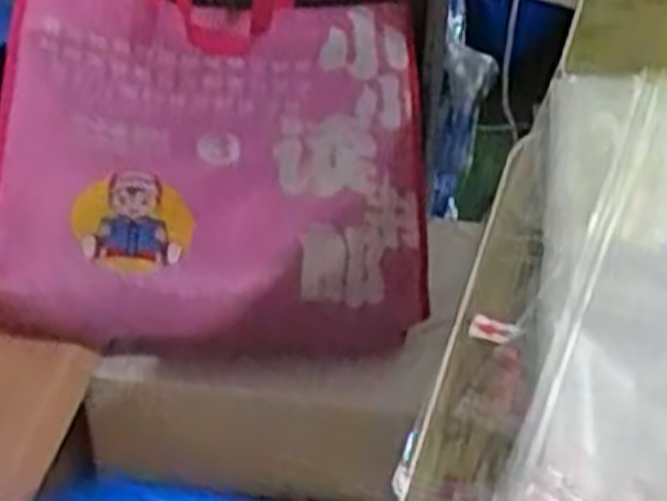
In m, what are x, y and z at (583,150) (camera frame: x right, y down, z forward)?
(0.159, -0.064, 0.716)

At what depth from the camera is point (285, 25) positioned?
0.934 meters

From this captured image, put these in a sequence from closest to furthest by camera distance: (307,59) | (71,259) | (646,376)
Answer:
(646,376), (71,259), (307,59)

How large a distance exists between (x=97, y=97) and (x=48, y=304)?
16.8 centimetres

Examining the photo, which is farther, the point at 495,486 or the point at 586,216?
the point at 586,216

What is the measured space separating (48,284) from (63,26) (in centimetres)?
20.1

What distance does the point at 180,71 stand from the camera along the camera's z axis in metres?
0.916

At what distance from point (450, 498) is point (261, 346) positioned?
1.247 feet

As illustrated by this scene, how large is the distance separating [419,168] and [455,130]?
29.5cm

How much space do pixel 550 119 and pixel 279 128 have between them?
0.832ft

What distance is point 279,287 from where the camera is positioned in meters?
0.852

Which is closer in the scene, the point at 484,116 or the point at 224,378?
the point at 224,378

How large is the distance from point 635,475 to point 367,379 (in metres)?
0.365

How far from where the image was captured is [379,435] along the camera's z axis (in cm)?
85.0

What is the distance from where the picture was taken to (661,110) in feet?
2.476

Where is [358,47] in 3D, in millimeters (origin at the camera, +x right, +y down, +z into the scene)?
(20, -166, 928)

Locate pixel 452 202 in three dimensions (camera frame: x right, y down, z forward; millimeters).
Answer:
(130, -53, 1245)

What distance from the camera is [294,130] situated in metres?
0.904

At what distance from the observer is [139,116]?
0.893 m

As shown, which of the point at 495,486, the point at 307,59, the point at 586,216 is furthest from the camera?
the point at 307,59

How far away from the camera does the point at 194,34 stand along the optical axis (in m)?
0.884

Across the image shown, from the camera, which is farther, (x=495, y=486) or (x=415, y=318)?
(x=415, y=318)

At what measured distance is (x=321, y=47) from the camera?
0.926m
